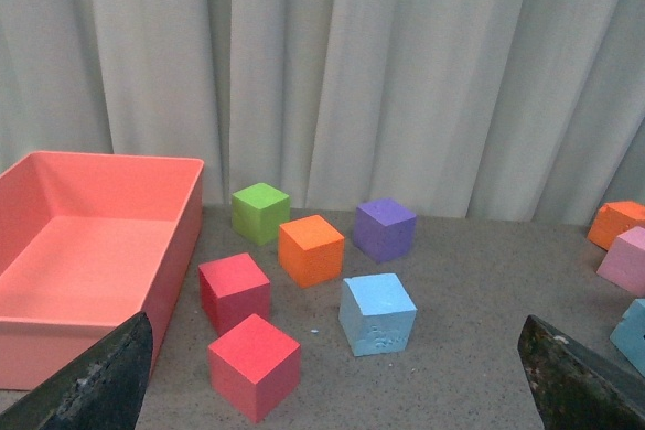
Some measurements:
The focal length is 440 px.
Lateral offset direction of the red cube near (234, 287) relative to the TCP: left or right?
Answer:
It's left for the red cube near (234, 287).
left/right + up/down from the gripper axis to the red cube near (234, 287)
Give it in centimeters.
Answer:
The gripper should go 6.9 centimeters left and 19.5 centimeters down.
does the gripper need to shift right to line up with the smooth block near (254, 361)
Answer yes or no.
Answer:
no
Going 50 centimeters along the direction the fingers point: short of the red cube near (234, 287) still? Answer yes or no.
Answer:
no
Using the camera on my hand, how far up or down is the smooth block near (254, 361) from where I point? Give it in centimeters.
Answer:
A correction of 20.4 centimeters down.
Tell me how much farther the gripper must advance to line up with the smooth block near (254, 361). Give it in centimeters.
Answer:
19.8 centimeters.
